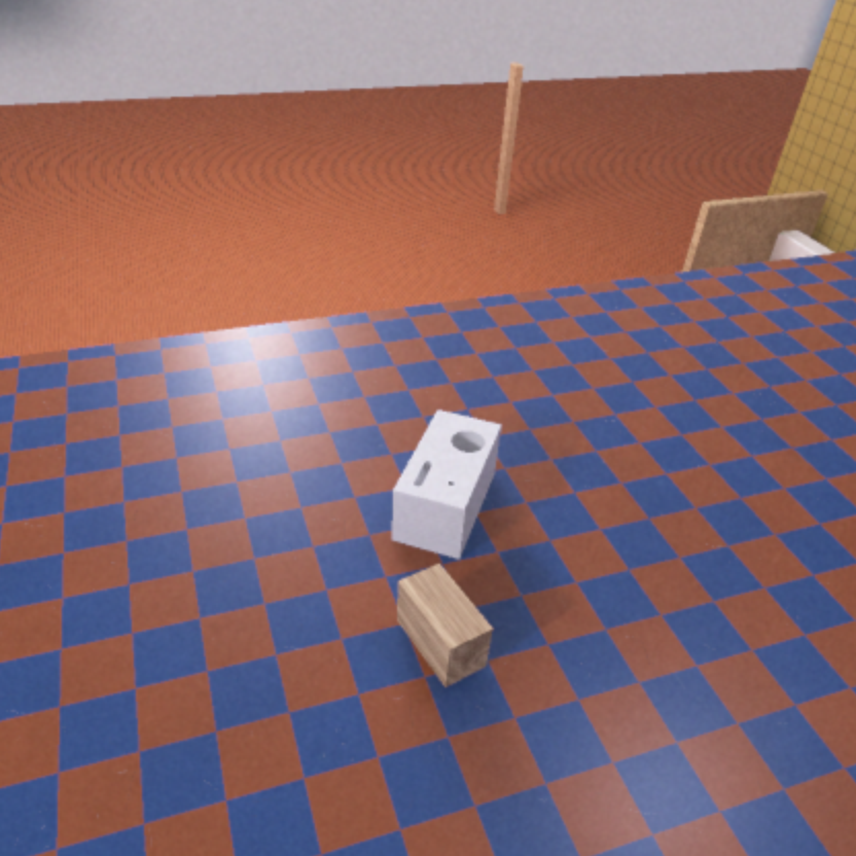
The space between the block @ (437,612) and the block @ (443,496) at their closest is 4.4 centimetres.
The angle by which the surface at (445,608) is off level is 0°.
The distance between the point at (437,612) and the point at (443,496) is 9.3 centimetres.
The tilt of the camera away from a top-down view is 52°.
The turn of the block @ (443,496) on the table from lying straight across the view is 72°.
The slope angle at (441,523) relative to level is 90°.
